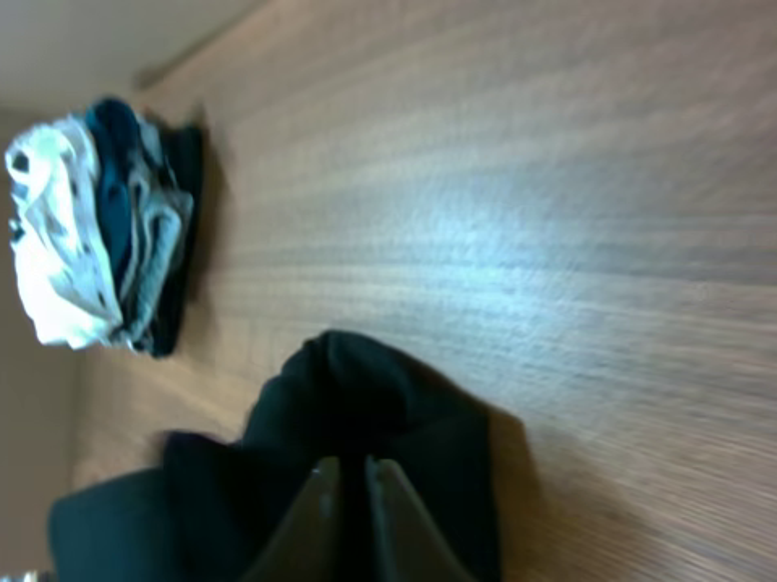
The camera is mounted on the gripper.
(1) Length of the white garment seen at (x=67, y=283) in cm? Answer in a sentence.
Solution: A ruler laid along the white garment seen at (x=67, y=283) would read about 20.7 cm.
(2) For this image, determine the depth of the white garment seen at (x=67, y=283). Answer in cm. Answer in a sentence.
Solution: In this image, the depth of the white garment seen at (x=67, y=283) is roughly 48.3 cm.
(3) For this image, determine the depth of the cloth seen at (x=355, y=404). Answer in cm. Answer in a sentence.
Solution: The photo places the cloth seen at (x=355, y=404) at a depth of 31.1 cm.
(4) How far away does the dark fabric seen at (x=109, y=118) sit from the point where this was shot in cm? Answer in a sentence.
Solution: The estimated depth of the dark fabric seen at (x=109, y=118) from the camera is 51.2 cm.
